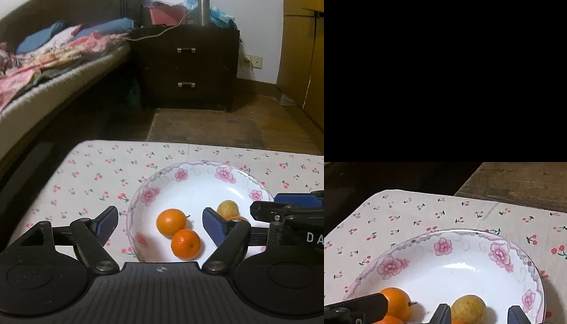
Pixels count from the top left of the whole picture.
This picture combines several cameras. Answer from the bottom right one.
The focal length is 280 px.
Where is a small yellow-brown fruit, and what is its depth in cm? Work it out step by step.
Pixel: (469, 309)
Endpoints: (453, 303), (485, 315)
Size in pixels = √((485 − 453)² + (315 − 303)²) = 34 px
Physical size ≈ 2.8 cm
Distance = focal length × physical size / size in pixels = 280 × 2.8 / 34 = 23.1 cm
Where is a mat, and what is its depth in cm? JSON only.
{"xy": [554, 182], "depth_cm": 38.7}
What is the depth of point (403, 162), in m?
0.574
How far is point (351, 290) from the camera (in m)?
0.253
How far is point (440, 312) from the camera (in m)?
0.126
